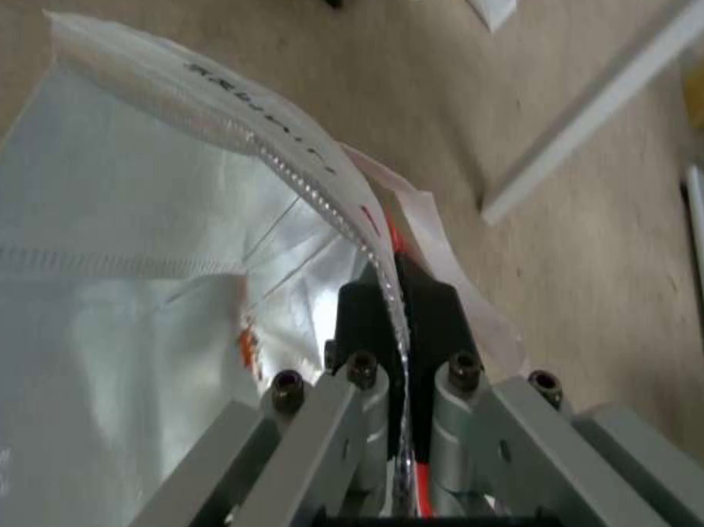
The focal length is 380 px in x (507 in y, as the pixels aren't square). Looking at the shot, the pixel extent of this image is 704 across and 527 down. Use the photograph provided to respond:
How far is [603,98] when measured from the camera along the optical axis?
0.467 meters

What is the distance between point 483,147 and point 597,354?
379 mm

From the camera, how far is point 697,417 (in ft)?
2.464

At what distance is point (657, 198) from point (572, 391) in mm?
656

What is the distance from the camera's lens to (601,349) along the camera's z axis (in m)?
0.707

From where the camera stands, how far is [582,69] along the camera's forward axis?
1110 millimetres

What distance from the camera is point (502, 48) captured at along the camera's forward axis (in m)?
0.971

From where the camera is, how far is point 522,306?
66.9 cm

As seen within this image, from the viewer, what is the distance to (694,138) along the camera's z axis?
124.9 cm

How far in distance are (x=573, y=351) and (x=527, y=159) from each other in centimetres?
28.4

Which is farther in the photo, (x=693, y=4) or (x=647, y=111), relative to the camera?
(x=647, y=111)

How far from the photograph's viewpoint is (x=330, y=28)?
74.5 centimetres

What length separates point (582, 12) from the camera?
1253mm

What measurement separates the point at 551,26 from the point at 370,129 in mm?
802

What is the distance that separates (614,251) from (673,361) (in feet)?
0.675

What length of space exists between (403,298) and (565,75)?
1182 mm

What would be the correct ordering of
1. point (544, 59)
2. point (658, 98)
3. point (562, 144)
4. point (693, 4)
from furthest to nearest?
point (658, 98) → point (544, 59) → point (562, 144) → point (693, 4)

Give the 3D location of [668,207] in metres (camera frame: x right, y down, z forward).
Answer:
(0.873, -0.115, 1.012)

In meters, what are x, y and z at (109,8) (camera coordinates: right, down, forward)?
(-0.368, -0.291, 0.570)

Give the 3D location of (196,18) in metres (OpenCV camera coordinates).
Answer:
(-0.262, -0.308, 0.629)

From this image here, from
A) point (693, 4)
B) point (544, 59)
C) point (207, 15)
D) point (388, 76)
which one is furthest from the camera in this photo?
point (544, 59)

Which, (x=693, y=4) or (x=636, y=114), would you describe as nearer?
(x=693, y=4)

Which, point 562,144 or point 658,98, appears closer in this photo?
point 562,144
